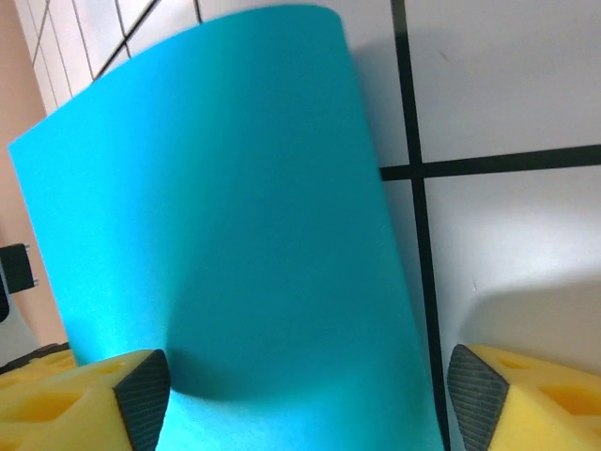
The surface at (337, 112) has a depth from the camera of 89 mm.
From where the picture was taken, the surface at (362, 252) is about 91 mm away.
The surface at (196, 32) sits 80 mm from the camera.
